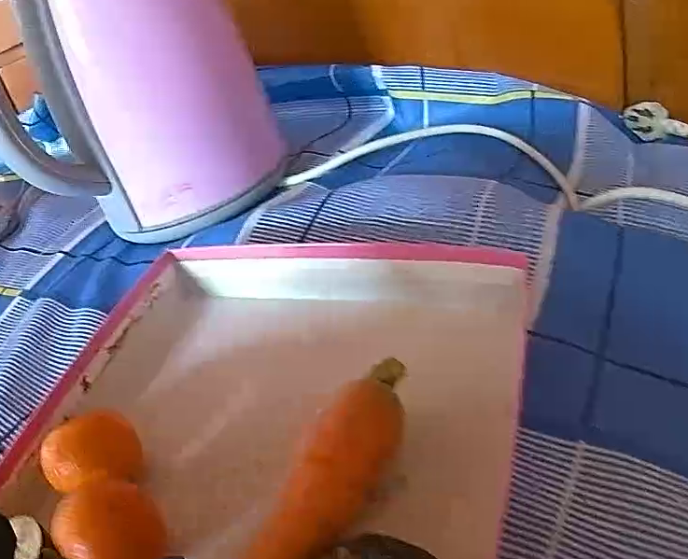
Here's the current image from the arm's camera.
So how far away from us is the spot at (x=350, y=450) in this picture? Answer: 6.9in
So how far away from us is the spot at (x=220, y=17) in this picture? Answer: 13.3in
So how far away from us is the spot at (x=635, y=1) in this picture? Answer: 14.1in
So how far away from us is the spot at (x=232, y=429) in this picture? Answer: 8.8in
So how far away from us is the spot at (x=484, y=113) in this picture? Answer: 17.1in
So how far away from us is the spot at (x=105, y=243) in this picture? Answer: 15.9in
